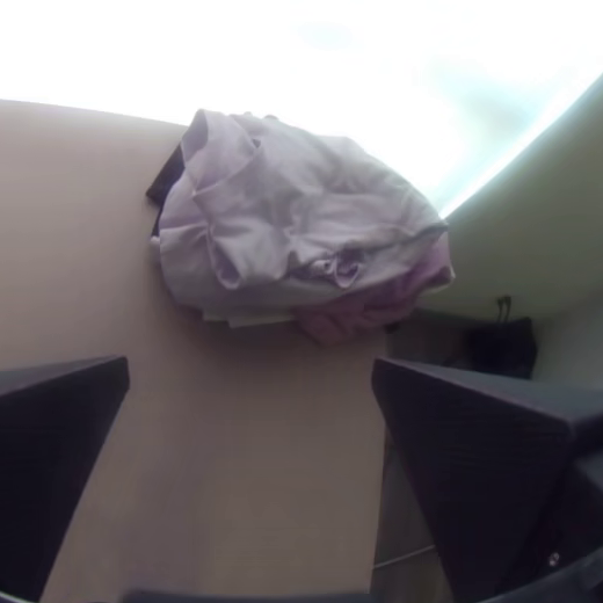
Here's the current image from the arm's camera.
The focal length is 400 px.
How long is the cloth near column 297, row 225 from one end to the other in inches? Reply in plain English. 12.1 inches.
Find the distance between the cloth near column 297, row 225 and the camera. Give it in inches. Reply in plain English. Roughly 15.5 inches from the viewpoint.
